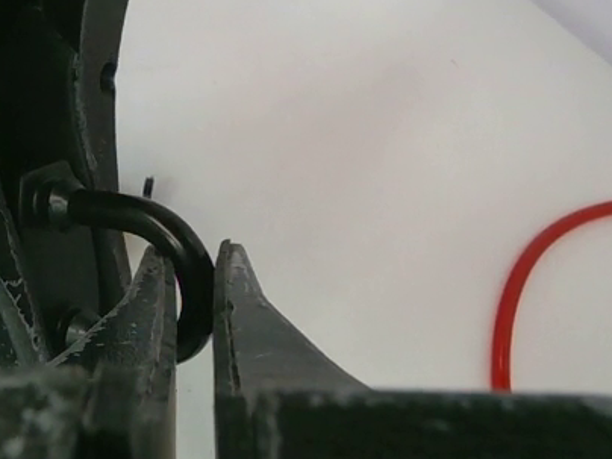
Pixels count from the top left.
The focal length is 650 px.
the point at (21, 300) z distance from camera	0.137 m
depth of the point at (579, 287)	0.561 m
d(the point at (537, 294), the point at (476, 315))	0.063 m
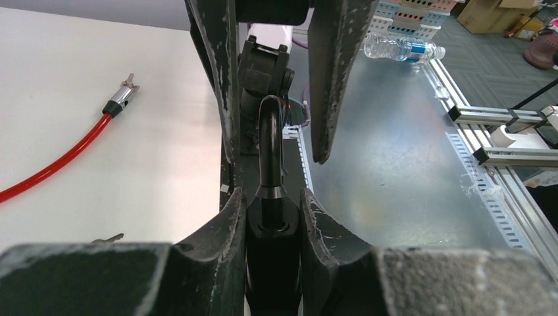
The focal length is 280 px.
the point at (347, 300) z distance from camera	0.055 m
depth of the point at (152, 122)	0.485 m
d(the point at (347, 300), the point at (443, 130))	0.679 m
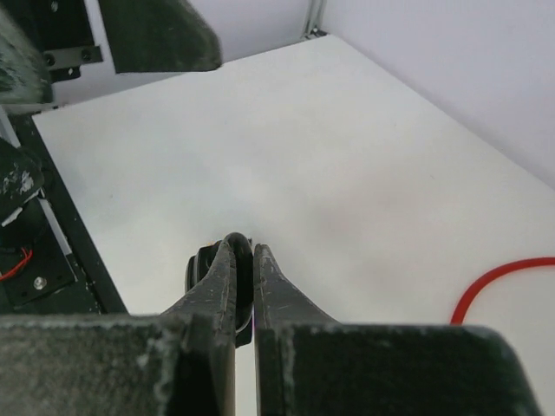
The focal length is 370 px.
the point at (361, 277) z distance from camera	0.507 m
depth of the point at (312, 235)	0.536 m
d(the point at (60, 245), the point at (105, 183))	0.116 m
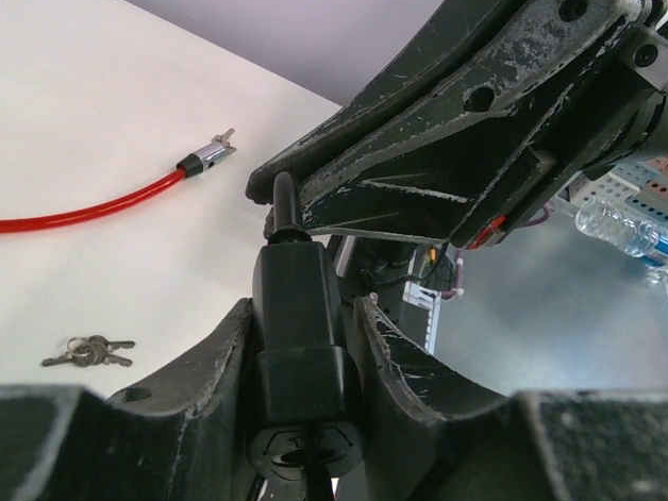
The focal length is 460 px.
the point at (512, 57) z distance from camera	0.136 m
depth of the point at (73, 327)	0.378 m
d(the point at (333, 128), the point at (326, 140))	0.005 m
